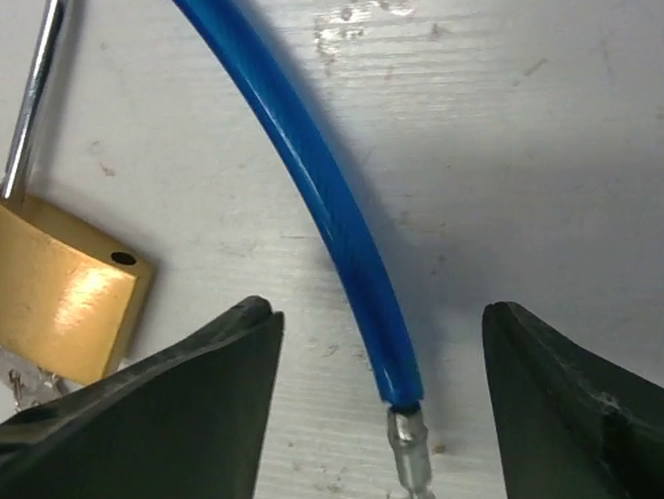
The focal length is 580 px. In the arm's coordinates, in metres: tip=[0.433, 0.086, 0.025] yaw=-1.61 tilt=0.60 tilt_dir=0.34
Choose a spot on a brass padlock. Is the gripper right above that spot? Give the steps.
Brass padlock: pixel (51, 290)
Spot straight below the gripper: (382, 304)
Gap right in the picture ≈ -0.102 m
Gap up in the picture ≈ -0.006 m (measured in the arm's xy plane; from this camera angle, the point appears above the landing spot)
Picture right, in the arm's axes = (cos(yaw), sin(yaw)) = (cos(-1.61), sin(-1.61)) = (-0.039, -0.999)
Picture up, in the arm's axes = (-sin(yaw), cos(yaw)) = (0.999, -0.039)
Move = gap right × picture right + gap up × picture up = -0.102 × (-0.039, -0.999) + (-0.006) × (0.999, -0.039) = (-0.002, 0.102) m
Goal = tip + move = (0.433, 0.086) + (-0.002, 0.102) = (0.431, 0.188) m
Length of the move = √((-0.002)² + 0.102²) = 0.102 m
Lined up (within 0.02 m)? 0.102 ≥ 0.02, so no
